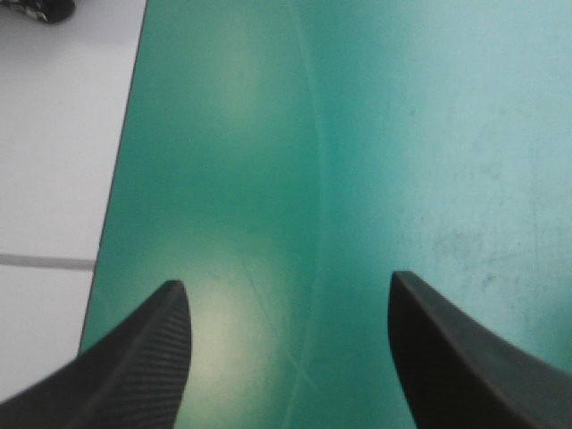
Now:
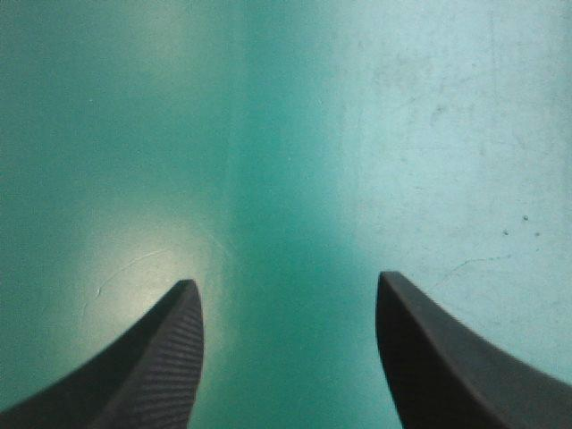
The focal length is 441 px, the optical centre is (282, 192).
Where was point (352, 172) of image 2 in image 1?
hidden
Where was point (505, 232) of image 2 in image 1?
hidden
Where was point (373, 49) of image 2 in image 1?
[430, 225]
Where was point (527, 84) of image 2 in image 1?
[563, 265]
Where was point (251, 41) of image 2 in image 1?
[332, 212]
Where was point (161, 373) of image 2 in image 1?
on the gripper
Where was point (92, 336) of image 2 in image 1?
out of view
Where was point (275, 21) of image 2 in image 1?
[351, 197]
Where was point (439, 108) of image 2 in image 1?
[486, 279]
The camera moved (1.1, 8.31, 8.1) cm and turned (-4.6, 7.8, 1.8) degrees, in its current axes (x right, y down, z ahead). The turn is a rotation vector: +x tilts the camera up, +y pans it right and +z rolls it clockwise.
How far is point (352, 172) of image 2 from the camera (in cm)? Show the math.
Same point in image 1: hidden, so can't triangulate
Estimated depth: about 26.7 cm
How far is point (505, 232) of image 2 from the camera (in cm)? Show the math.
Same point in image 1: hidden, so can't triangulate
Estimated depth: about 25.5 cm
